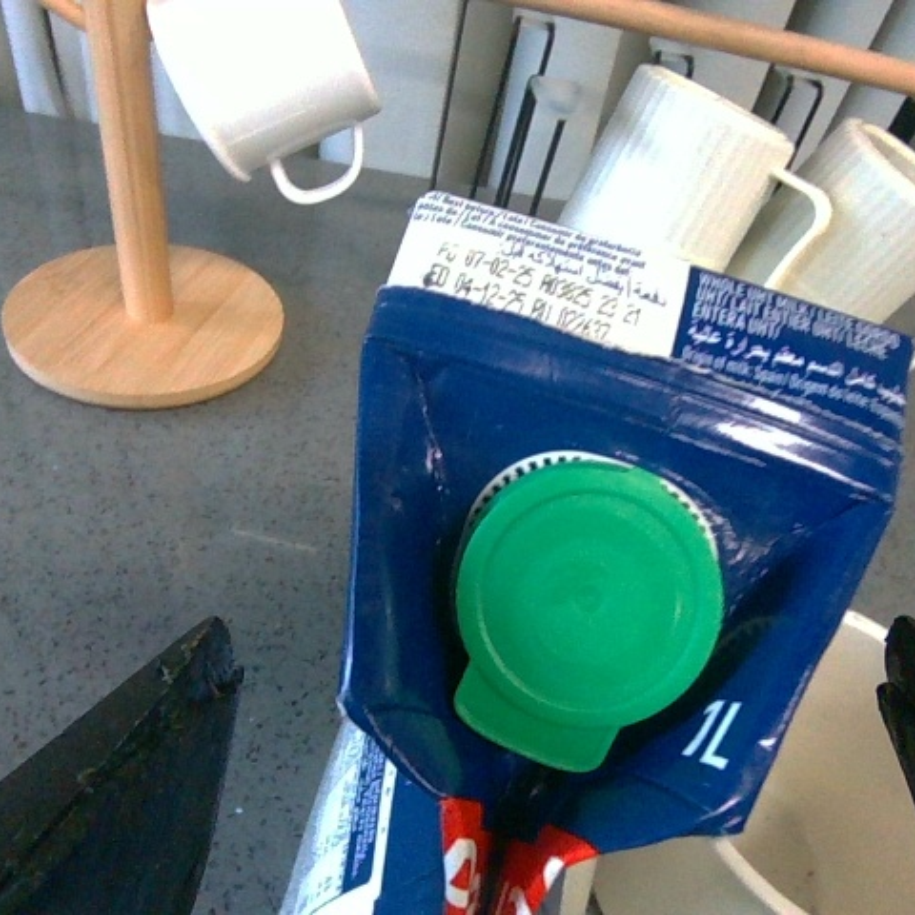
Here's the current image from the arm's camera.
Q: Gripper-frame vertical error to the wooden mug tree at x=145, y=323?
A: 53 mm down
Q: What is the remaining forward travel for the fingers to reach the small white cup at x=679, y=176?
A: 253 mm
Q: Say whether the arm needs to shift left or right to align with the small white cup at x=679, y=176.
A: Right
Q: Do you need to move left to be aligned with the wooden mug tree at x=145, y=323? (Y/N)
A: Y
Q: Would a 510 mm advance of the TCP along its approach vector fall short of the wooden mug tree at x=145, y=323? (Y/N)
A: N
